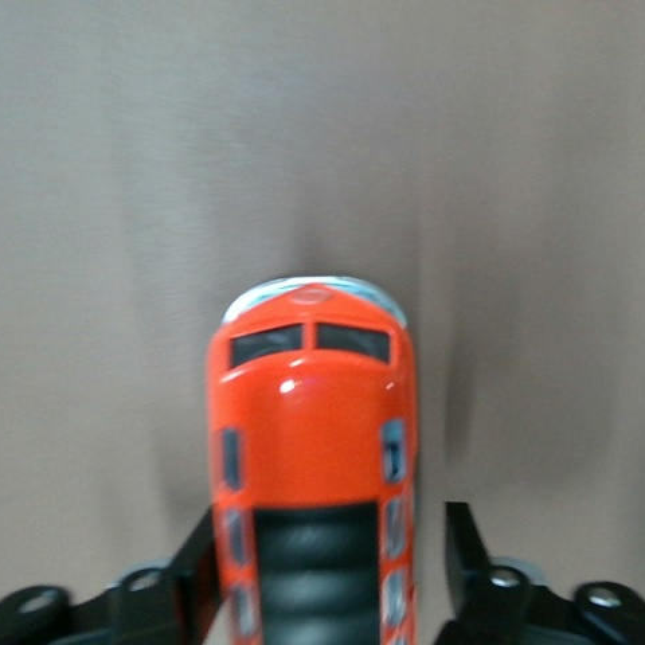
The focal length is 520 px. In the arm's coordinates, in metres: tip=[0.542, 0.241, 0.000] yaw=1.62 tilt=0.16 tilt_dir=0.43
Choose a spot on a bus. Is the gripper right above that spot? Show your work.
Bus: pixel (315, 464)
Going straight down, the gripper lands at: (341, 516)
Offset right in the picture ~ -0.005 m
Offset up in the picture ~ 0.044 m
Picture right, in the arm's axes = (cos(yaw), sin(yaw)) = (cos(1.62), sin(1.62)) = (-0.049, 0.999)
Picture up, in the arm's axes = (-sin(yaw), cos(yaw)) = (-0.999, -0.049)
Move = offset right * picture right + offset up * picture up = -0.005 * (-0.049, 0.999) + 0.044 * (-0.999, -0.049) = (-0.044, -0.007) m
New position = tip + move = (0.542, 0.241) + (-0.044, -0.007) = (0.498, 0.234) m
Distance to move = sqrt((-0.044)**2 + (-0.007)**2) = 0.045 m
Lined up (within 0.02 m)? 0.045 >= 0.02, so no
